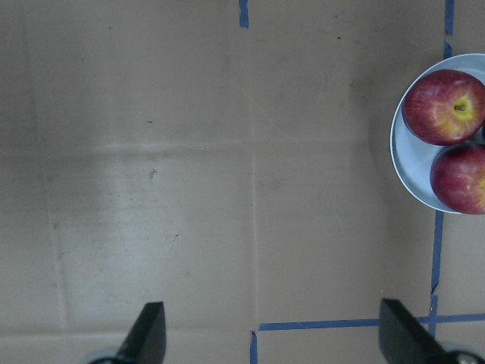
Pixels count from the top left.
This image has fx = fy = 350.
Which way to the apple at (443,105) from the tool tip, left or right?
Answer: The apple at (443,105)? right.
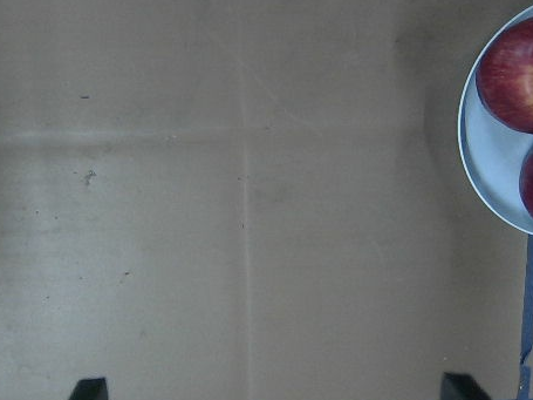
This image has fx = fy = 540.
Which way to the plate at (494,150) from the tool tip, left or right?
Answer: The plate? right.
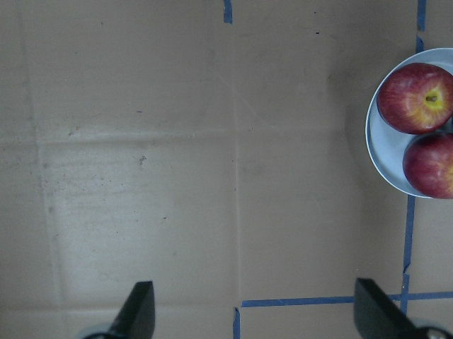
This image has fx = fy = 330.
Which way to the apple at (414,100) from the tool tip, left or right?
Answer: The apple at (414,100)? right.
